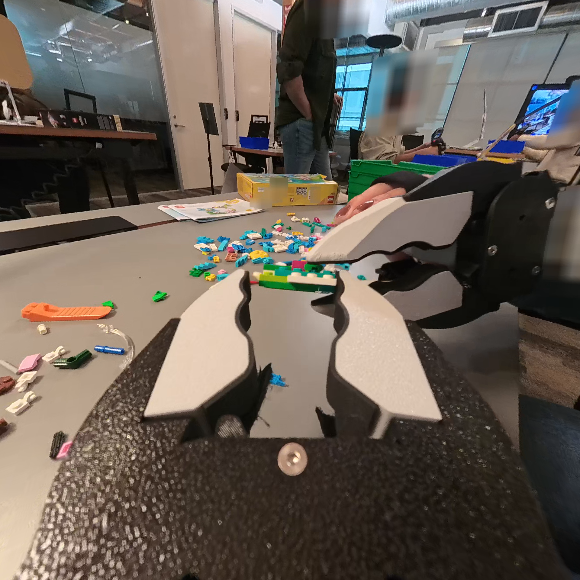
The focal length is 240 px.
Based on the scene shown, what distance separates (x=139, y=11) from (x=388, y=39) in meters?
2.930

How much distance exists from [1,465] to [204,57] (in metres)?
5.005

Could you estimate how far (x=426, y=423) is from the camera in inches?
2.37

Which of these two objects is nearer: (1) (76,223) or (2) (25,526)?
(2) (25,526)

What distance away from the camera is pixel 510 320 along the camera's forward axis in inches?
11.60

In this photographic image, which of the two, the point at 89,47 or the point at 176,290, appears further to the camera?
the point at 89,47

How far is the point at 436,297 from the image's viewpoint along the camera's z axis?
5.69 inches

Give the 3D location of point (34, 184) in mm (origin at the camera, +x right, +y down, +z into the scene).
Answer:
(-1269, -523, 1209)

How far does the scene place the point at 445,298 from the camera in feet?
0.481

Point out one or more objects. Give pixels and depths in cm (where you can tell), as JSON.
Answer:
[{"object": "booklet", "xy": [210, 208], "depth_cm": 60.3}, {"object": "yellow box", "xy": [285, 188]}, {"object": "orange brick separator", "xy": [62, 312], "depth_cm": 24.2}, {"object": "grey table", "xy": [125, 270], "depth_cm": 33.2}]

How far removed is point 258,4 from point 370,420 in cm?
581.5

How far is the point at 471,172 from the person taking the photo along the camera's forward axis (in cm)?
12.7

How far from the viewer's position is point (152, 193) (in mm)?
3709

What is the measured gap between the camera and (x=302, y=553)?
0.039 meters

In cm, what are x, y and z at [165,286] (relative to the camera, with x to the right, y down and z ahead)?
(-15.5, -0.4, 30.5)

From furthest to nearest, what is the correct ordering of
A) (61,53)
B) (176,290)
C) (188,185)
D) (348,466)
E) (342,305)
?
(188,185), (61,53), (176,290), (342,305), (348,466)

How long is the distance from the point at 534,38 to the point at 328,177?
5.811 metres

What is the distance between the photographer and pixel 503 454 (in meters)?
0.054
